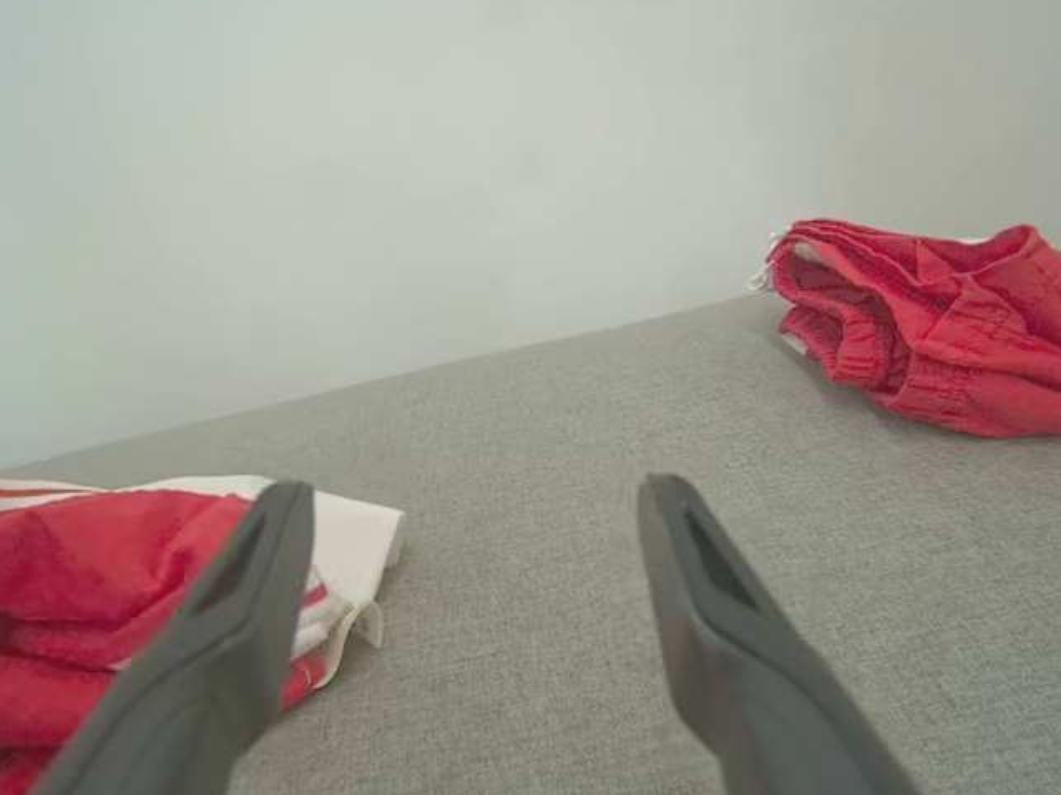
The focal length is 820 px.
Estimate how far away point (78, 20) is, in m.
0.515
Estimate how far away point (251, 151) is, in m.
0.560
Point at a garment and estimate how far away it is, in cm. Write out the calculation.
Pixel: (1008, 341)
Edges: (1050, 432), (1056, 252)
Size in the image = √((1056 - 1050)² + (432 - 252)²) = 180 px
True size ≈ 6.1 cm
Depth = focal length × true size / size in the image = 820 × 6.1 / 180 = 27.8 cm
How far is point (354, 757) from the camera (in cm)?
22.4
